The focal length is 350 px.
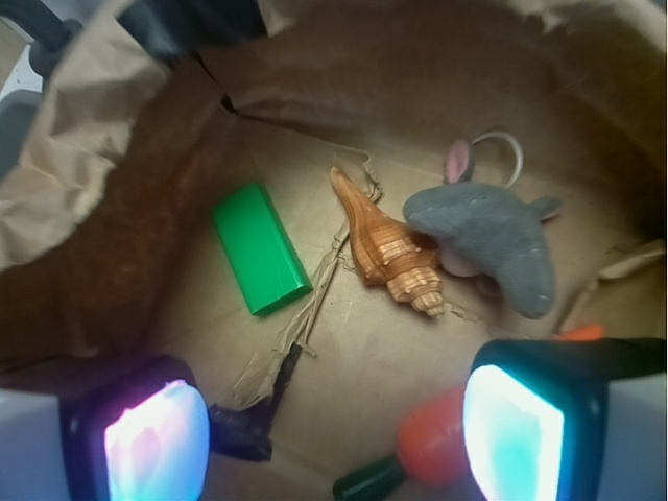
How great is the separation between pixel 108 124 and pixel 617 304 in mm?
212

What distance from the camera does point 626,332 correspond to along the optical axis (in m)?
0.143

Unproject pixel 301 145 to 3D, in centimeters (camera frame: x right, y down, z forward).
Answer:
(-0.9, -6.1, 19.0)

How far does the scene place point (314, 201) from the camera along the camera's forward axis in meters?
0.182

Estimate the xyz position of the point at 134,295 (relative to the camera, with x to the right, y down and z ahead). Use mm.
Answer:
(-94, 21, 173)

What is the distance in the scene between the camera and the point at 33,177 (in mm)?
97

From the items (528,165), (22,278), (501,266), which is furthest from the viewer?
(528,165)

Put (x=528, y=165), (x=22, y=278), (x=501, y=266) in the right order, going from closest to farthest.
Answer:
(x=22, y=278), (x=501, y=266), (x=528, y=165)

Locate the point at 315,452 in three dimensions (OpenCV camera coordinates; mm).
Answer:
(-1, 92, 157)

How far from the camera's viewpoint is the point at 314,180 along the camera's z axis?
18.4cm

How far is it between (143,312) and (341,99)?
0.501ft

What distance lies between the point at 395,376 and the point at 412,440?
3.1 centimetres

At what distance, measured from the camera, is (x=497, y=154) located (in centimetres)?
16.7

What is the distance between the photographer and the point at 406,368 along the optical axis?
158 mm

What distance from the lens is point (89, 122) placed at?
0.314ft

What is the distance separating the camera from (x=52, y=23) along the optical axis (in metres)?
0.198

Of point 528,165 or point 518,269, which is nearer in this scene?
point 518,269

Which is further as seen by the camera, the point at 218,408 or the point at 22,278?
the point at 218,408

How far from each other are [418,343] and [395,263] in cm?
4.4

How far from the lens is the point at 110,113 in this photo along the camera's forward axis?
0.097 meters

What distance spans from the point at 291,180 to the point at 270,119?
40 mm

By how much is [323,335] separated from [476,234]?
0.279 ft

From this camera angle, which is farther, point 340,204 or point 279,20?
point 340,204
